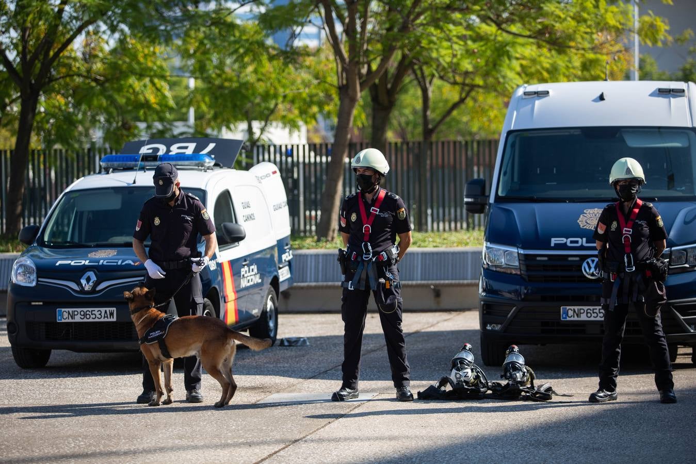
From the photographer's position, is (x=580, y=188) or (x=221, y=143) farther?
(x=221, y=143)

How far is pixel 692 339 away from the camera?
16219 millimetres

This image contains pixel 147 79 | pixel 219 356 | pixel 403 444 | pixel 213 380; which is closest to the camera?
pixel 403 444

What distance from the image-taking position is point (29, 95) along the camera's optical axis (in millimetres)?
34969

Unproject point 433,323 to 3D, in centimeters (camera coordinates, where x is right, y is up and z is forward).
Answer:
(112, -121, 2528)

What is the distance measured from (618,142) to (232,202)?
4.21m

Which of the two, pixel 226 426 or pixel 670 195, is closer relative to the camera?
pixel 226 426

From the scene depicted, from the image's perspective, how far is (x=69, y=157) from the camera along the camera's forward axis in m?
37.8

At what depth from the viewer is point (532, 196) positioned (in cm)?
1811

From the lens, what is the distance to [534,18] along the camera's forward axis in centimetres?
3203

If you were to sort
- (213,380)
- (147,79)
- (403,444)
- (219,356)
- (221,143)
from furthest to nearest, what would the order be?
(147,79)
(221,143)
(213,380)
(219,356)
(403,444)

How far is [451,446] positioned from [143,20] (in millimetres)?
19592

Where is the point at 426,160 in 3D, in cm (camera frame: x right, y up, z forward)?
(157, 144, 3831)

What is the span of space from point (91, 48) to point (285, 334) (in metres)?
17.4

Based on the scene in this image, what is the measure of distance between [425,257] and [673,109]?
32.5 feet

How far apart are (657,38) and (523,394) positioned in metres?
24.9

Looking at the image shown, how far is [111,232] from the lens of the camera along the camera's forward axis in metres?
18.7

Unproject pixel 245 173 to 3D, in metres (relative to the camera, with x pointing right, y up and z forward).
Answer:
(-1.17, 0.67, 22.02)

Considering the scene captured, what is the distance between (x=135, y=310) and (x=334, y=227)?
20.2m

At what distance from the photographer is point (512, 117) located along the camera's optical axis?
19.5m

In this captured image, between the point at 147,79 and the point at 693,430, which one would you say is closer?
the point at 693,430

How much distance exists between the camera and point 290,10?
97.8 feet

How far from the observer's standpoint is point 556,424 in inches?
510
